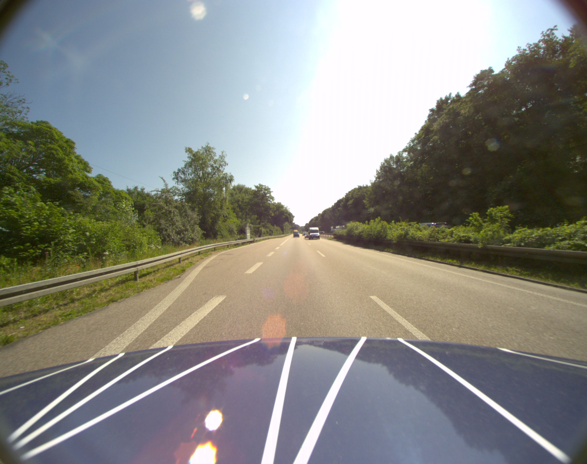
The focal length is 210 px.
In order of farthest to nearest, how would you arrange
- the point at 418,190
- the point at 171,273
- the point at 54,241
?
the point at 418,190
the point at 171,273
the point at 54,241

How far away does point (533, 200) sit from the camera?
1997cm

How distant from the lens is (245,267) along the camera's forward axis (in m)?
10.2

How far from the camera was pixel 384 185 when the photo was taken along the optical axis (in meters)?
46.9

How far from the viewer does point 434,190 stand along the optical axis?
3941 centimetres

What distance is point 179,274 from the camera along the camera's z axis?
865 centimetres

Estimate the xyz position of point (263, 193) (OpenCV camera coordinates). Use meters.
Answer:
(-7.36, -9.48, 48.01)

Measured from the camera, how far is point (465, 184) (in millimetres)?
32566

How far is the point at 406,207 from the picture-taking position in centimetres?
4724

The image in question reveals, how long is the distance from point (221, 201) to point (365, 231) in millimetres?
17137

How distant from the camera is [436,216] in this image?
113 ft

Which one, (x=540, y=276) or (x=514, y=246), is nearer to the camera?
(x=540, y=276)

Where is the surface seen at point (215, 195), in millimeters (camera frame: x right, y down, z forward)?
(-9793, -4778, 25406)

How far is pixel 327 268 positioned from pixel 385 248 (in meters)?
8.63

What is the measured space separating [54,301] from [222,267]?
5.76 meters

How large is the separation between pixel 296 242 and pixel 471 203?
25217 mm

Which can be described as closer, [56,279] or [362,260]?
[56,279]

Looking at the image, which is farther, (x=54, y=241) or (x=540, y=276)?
(x=54, y=241)

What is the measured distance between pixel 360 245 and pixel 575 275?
15020 millimetres

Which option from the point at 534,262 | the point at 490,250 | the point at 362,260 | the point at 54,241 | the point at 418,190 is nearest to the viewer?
the point at 534,262

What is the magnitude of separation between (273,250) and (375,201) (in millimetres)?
34824

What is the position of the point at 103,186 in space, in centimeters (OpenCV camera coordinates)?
(-2113, -524, 2278)

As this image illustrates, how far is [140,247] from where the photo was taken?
10.4m
